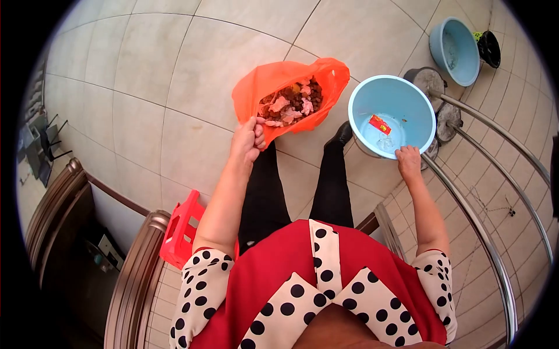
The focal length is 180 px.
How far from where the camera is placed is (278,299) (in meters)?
0.166

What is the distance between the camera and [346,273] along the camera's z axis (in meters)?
0.204

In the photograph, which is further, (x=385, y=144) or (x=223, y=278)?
(x=385, y=144)

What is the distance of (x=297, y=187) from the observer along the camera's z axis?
1.191m

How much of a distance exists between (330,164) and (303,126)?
1.091 ft

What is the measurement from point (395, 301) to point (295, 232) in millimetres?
216

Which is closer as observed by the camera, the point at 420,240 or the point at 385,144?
the point at 420,240

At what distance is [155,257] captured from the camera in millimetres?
1139

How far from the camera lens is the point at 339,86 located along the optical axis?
0.632 metres

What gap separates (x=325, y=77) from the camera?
63.3 centimetres

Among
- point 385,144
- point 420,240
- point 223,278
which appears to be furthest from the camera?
point 385,144

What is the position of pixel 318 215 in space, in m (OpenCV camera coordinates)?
(0.110, 0.152, 0.685)

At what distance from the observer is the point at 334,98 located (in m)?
0.661

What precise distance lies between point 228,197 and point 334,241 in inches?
8.77

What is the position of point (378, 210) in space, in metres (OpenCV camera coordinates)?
(0.791, 0.307, 1.456)

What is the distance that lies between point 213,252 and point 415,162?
551 millimetres

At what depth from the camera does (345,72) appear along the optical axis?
22.63 inches

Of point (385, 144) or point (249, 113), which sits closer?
point (249, 113)

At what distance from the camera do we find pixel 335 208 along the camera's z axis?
701 mm

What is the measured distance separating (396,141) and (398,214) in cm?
79.5

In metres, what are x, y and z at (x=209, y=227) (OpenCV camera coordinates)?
(-0.162, 0.103, 0.323)

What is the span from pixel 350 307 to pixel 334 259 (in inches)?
2.81

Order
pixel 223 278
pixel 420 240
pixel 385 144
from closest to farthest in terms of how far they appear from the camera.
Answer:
pixel 223 278 → pixel 420 240 → pixel 385 144
